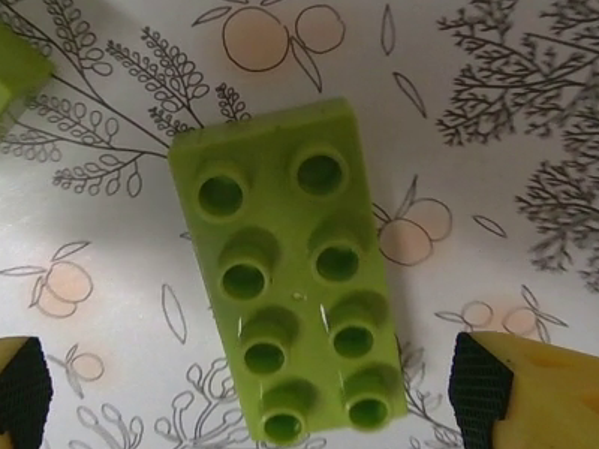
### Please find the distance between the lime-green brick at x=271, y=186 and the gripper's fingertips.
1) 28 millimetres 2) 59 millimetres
1

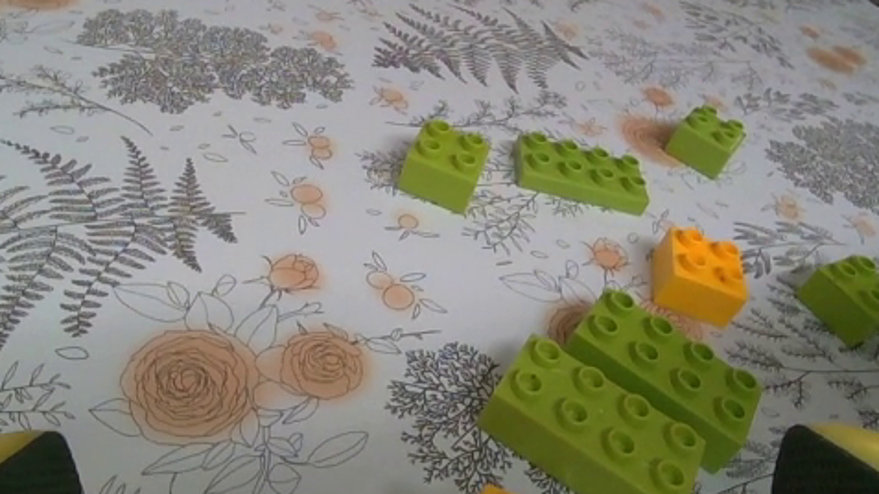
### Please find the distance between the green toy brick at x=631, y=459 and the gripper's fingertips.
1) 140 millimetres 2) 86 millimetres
1

